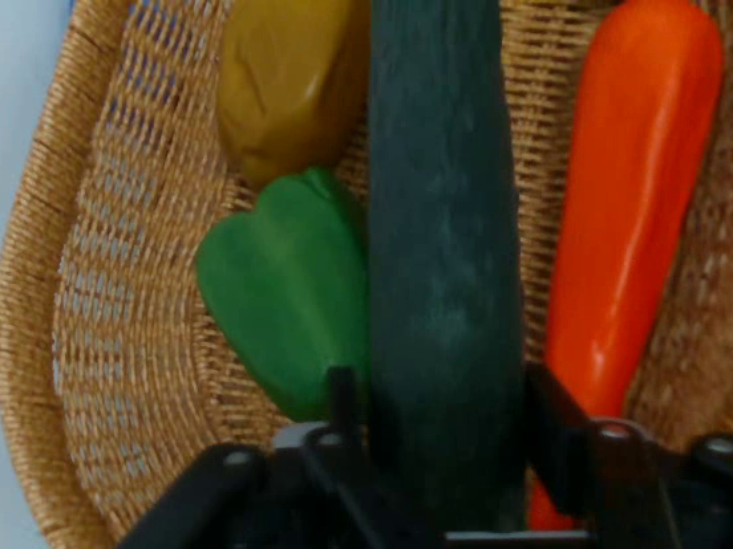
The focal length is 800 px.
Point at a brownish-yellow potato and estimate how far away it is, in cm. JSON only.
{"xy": [295, 65], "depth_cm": 28.4}
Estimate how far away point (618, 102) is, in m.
0.252
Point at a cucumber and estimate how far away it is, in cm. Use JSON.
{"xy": [445, 268], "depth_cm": 16.9}
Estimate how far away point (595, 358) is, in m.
0.249
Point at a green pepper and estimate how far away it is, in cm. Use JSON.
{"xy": [283, 265], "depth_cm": 26.0}
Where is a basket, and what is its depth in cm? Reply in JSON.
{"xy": [120, 381], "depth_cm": 33.3}
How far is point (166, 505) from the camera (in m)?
0.127
